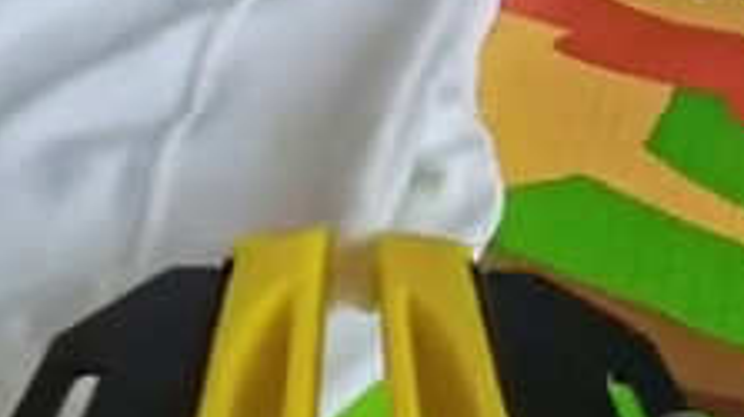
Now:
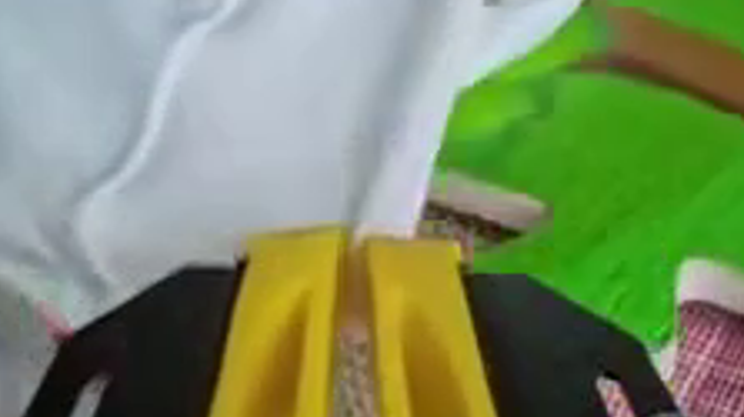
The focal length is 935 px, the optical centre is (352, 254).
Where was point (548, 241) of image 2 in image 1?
out of view
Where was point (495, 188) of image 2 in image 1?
out of view
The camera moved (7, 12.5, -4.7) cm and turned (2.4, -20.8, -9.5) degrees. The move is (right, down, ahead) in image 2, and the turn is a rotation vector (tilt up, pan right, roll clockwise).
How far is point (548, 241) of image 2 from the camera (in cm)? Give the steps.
In image 1: out of view, so can't triangulate
Estimated depth ≈ 23.6 cm
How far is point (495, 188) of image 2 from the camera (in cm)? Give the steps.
In image 1: out of view, so can't triangulate
Estimated depth ≈ 25.7 cm
